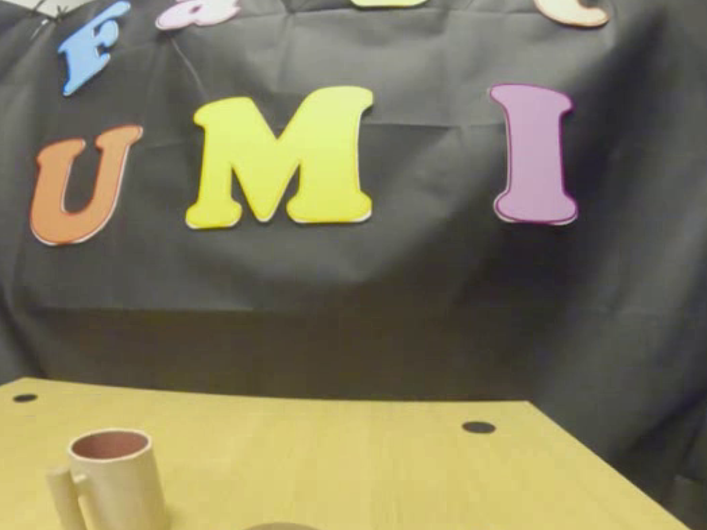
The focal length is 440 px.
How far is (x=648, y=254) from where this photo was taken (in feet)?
2.167

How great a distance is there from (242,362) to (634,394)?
73.9 centimetres

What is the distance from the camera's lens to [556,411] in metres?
0.674

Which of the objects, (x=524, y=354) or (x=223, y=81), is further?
(x=223, y=81)

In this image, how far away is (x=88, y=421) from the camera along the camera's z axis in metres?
0.555

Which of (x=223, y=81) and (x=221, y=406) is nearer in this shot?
(x=221, y=406)

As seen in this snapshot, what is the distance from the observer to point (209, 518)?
311mm

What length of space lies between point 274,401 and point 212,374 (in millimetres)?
134

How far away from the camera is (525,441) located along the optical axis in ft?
1.666

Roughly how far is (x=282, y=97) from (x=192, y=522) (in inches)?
31.76

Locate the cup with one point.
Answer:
[118, 488]

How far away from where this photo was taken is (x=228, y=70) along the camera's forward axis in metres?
0.823

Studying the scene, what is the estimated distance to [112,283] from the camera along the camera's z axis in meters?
0.769

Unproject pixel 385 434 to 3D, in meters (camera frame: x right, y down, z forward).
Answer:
(0.045, 0.268, 0.556)

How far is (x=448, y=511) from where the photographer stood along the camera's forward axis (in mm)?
335

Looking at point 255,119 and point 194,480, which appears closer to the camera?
point 194,480

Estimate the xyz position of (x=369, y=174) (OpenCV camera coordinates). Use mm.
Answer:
(26, -181, 738)

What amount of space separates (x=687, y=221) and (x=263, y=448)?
870mm
